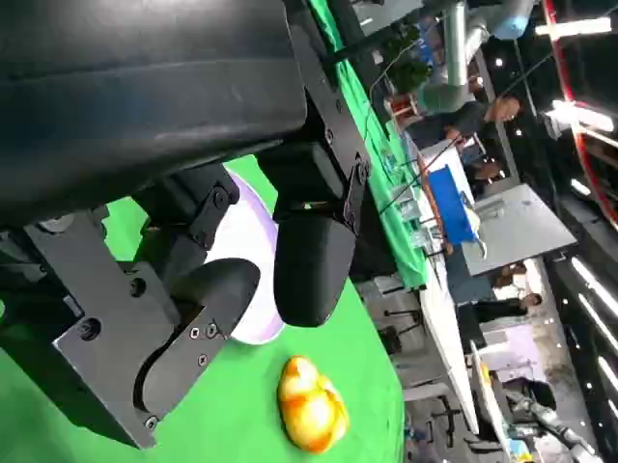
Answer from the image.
In the real scene, the point at [575, 319] and the point at [403, 339] are separated by 9.0 ft, point to point.
A string stretched from the point at [547, 100] to the point at [555, 68] would measure 1.6 ft.
The camera is separated from the point at [555, 68] by 17.2 ft.
How much farther the point at [403, 339] is than the point at [529, 196] from the camera: 6.7 ft.
The point at [575, 319] lies at roughly 15.6 ft from the camera.
The front-to-back separation from the point at [341, 19] back to the point at [547, 100] is 15.0 ft.
The range from the camera to the point at [558, 374] is 15.6 ft.
